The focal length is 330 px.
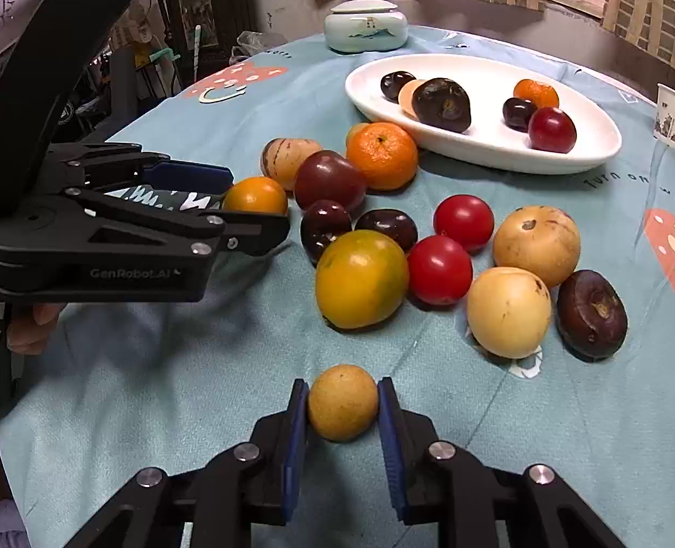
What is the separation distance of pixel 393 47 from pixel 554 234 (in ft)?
1.52

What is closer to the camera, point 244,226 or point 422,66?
point 244,226

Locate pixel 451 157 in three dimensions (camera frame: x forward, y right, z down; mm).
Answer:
(214, 79, -83)

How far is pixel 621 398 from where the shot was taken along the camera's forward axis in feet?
0.34

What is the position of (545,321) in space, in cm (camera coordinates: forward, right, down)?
(10.6, 7.8, 1.6)

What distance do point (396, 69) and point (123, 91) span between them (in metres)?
1.98

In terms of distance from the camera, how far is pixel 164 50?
1282 mm

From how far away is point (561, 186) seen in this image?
0.624 ft

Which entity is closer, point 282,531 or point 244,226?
point 282,531

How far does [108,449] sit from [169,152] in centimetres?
26.7

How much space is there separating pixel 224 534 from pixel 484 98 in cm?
37.6

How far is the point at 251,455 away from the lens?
7.2 centimetres

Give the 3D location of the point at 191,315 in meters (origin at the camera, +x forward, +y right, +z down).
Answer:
(0.155, -0.074, 0.020)

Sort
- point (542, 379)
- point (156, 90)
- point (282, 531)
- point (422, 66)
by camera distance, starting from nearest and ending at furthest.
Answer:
point (282, 531) < point (542, 379) < point (422, 66) < point (156, 90)

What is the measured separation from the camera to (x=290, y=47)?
487 millimetres

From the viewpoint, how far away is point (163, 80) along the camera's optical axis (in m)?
1.76

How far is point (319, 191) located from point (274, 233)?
34 mm

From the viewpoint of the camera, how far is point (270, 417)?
0.09 meters

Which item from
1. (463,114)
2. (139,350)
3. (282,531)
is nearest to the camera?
(282,531)

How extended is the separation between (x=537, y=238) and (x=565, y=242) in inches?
0.54

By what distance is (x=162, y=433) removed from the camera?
0.12 meters

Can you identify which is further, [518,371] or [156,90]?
[156,90]

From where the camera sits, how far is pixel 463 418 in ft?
0.37
